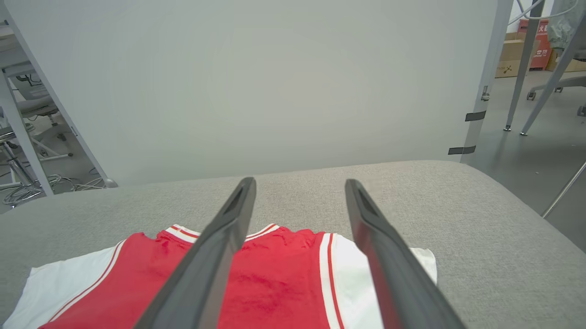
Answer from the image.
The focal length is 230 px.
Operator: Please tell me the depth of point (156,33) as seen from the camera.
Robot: 535 millimetres from the camera.
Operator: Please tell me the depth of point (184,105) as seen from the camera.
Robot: 629 millimetres from the camera.
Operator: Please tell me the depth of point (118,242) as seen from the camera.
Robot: 328 millimetres from the camera.
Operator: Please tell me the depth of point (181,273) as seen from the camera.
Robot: 62 millimetres from the camera.
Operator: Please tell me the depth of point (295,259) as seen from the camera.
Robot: 248 millimetres from the camera.
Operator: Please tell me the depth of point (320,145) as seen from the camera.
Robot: 640 millimetres from the camera.
